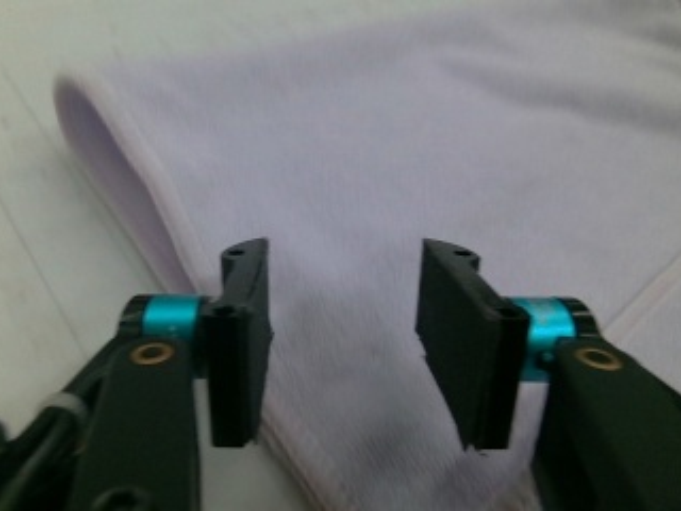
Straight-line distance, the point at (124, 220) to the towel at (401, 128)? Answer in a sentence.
The real-world distance between the point at (124, 220) and the towel at (401, 128) is approximately 112 millimeters.
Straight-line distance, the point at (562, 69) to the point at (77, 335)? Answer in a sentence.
The real-world distance between the point at (562, 69) and the point at (77, 335) is approximately 260 millimeters.
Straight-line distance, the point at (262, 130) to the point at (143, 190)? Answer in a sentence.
The real-world distance between the point at (262, 130) and the point at (143, 190) is approximately 56 millimeters.
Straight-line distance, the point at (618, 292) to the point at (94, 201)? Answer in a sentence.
The real-world distance between the point at (618, 292) and the point at (94, 201) is approximately 172 millimeters.
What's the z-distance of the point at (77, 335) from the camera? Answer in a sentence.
The point at (77, 335) appears at a camera distance of 104 millimeters.
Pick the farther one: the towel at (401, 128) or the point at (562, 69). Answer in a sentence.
Between the point at (562, 69) and the towel at (401, 128), the one that lies farther from the camera is the point at (562, 69).
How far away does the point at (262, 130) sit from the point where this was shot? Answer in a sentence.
The distance between the lens and the point at (262, 130) is 160 millimeters.
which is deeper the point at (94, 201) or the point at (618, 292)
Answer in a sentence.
Between the point at (94, 201) and the point at (618, 292), the one lying at greater depth is the point at (618, 292).
